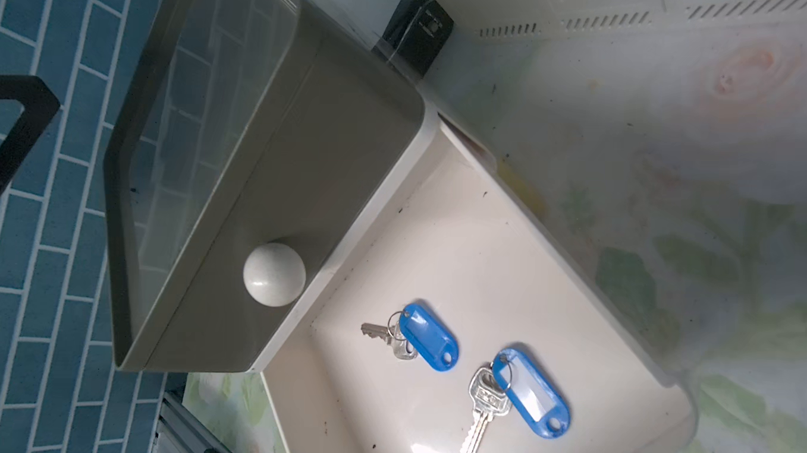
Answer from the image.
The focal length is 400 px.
distance from camera to the white knob seen at (274, 266): 19 centimetres
the white knob seen at (274, 266) width: 3 centimetres
the white knob seen at (274, 266) distance from the blue tag seen at (421, 328): 10 centimetres
